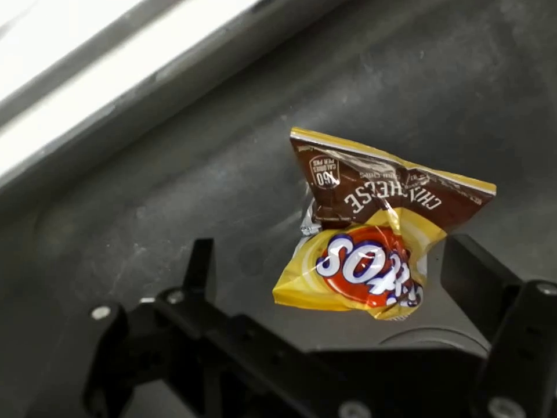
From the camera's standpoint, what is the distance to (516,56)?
0.271 meters

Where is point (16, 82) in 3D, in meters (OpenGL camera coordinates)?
(-0.091, 0.044, -0.141)

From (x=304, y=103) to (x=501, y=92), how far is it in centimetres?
12.3

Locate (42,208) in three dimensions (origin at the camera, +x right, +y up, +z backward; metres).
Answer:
(-0.155, 0.000, -0.268)

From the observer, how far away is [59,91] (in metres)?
0.148

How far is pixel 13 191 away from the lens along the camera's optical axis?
0.177 m

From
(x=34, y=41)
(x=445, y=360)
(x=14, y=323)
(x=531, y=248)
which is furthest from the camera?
(x=531, y=248)

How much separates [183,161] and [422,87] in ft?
0.529

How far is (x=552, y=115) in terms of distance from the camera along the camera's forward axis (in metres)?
0.282

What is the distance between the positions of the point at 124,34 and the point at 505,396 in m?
0.146

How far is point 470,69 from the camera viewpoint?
27.3 centimetres

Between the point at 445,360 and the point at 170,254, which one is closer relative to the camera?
the point at 445,360

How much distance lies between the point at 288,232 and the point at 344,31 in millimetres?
135

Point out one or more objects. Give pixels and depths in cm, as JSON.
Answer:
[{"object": "basin walls", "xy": [65, 139], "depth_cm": 15.7}]

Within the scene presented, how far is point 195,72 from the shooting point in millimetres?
170

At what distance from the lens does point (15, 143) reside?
0.504ft

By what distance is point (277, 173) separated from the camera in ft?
0.942

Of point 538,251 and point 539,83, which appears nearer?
point 539,83
